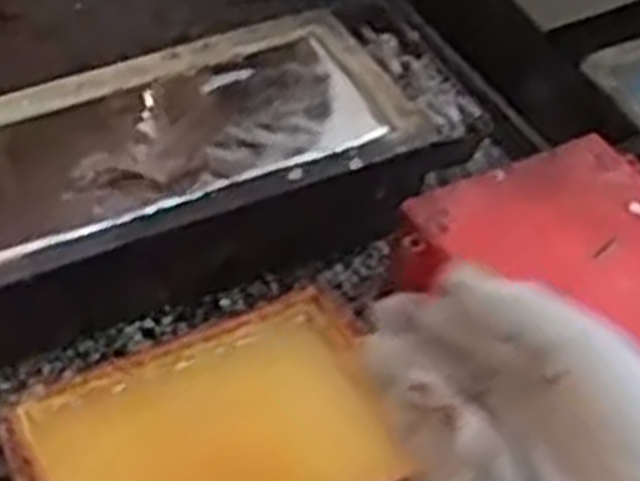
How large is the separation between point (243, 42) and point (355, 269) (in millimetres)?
160

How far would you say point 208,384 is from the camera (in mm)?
663

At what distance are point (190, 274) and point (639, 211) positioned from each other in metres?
0.256

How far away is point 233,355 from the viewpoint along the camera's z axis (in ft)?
2.179

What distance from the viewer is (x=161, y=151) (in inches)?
28.60

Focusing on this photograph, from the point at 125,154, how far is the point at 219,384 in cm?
15.4

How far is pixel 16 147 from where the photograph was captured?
70.9 centimetres

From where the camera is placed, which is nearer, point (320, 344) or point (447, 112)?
point (320, 344)

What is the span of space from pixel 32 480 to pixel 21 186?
19.2cm

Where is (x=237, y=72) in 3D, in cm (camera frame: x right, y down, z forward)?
(-5.2, -10.5, 77.9)

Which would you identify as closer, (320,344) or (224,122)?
(320,344)

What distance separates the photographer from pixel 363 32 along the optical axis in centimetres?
81.8

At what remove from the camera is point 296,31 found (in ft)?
2.617

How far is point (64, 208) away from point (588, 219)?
0.927 ft

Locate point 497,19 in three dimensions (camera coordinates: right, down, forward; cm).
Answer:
(12.0, -15.1, 88.6)

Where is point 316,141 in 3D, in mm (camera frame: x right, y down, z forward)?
(-2, -58, 734)

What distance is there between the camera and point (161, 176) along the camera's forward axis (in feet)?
2.324

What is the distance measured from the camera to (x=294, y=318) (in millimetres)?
679

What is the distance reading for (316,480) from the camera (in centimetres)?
65.5

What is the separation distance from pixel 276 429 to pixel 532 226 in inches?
6.76

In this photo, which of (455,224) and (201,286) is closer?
(455,224)
